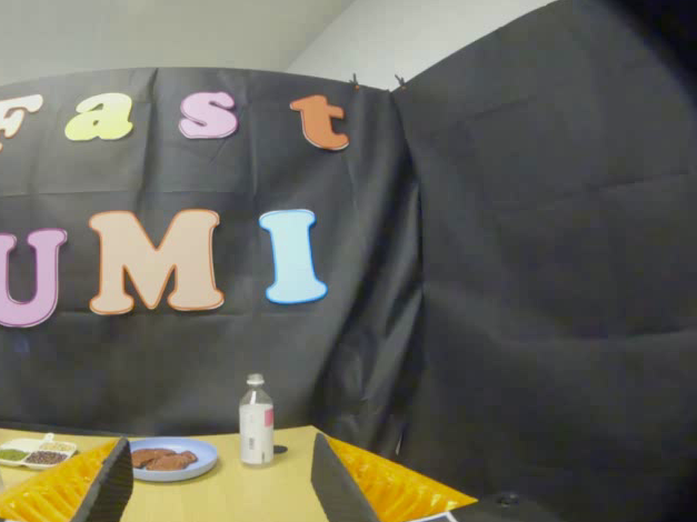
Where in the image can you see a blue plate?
(185,474)

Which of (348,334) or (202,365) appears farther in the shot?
(348,334)

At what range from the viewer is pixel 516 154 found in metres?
0.921

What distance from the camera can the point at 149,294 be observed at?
2.636 ft

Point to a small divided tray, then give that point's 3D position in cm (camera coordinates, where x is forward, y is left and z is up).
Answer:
[32,452], at (36.5, 52.2, -38.5)

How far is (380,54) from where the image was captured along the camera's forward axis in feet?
4.830

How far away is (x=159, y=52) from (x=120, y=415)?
7.642ft

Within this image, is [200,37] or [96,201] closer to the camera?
[96,201]

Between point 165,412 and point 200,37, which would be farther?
point 200,37

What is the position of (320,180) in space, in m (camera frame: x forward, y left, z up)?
(1.100, 0.073, 0.283)

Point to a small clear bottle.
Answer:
[256,420]

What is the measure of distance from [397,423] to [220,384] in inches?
20.31

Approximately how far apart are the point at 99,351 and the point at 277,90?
1154mm

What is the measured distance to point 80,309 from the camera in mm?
719

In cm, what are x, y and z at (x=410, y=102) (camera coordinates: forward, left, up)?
(129.4, -29.3, 69.9)

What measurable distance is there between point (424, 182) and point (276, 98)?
602 mm

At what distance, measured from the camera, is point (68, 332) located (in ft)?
2.261

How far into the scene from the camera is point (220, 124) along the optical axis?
1045 millimetres

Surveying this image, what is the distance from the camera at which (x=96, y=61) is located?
5.094 feet

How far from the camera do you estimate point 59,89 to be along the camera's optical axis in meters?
0.860
